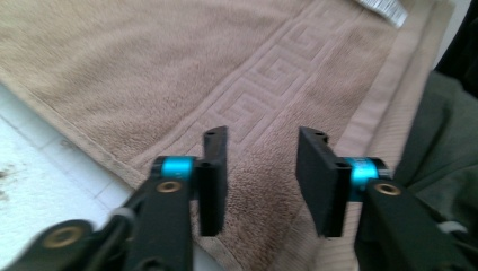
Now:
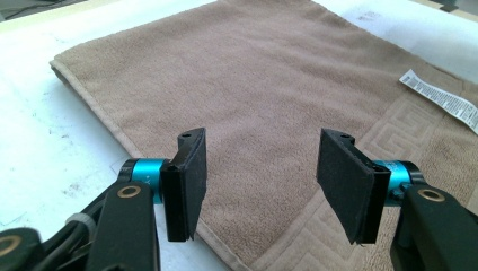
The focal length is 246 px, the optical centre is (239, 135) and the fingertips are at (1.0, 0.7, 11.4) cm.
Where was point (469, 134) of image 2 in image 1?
[384, 23]
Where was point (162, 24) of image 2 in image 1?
out of view
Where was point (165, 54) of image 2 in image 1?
out of view
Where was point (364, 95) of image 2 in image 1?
out of view
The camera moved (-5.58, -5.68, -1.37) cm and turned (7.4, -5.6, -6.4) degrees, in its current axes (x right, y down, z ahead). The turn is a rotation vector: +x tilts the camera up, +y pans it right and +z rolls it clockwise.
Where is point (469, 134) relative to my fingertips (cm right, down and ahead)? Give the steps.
In image 1: (384, 23)
Lens distortion: small
Without the rotation = (384, 23) rotated by (-7.4, 5.6, 6.4) degrees = (421, 72)
Shift in y = 72 − 134 = -62 px
Pixels from centre = 72 − 135 = -63 px
Depth = (focal length × move down − pixels from centre × move ahead) / shift = (246 × (-5.68) − (-63) × (-1.37)) / (-62) = (-1397.28 − 86.31) / (-62) = -1483.59 / (-62) = 23.9 cm
Right of the camera ≈ 22.6 cm
Down from the camera ≈ -0.1 cm
From the fingertips = (right, down, depth) − fingertips = (22.6, -0.1, 23.9) − (1.0, 0.7, 11.4) = (21.6, -0.8, 12.5) cm
Would closing now pinch that exact spot? no
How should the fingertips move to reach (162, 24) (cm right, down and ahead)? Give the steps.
In image 1: out of view, so can't triangulate
Depth ≈ 29.5 cm
Right of the camera ≈ -9.2 cm
Down from the camera ≈ -13.5 cm
From the fingertips = (right, down, depth) − fingertips = (-9.2, -13.5, 29.5) − (1.0, 0.7, 11.4) = (-10.2, -14.2, 18.1) cm
Would closing now pinch that exact spot? no
